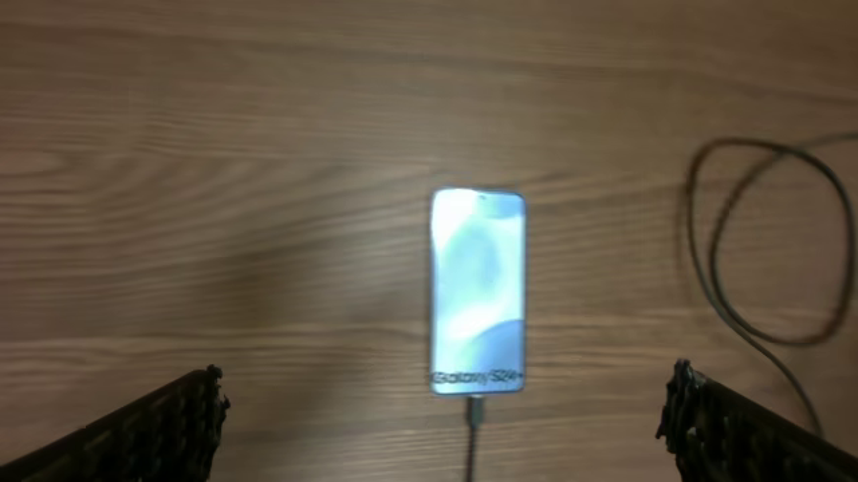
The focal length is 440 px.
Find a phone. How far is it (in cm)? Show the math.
Position in the image: (477, 216)
Opposite edges: (477, 190), (477, 394)
Size in pixels = 394 − 190 = 204 px
Physical size ≈ 15.7 cm
Depth = focal length × physical size / size in pixels = 440 × 15.7 / 204 = 33.9 cm
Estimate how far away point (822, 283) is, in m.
0.423
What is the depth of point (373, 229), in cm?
33.0
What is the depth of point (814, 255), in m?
0.422
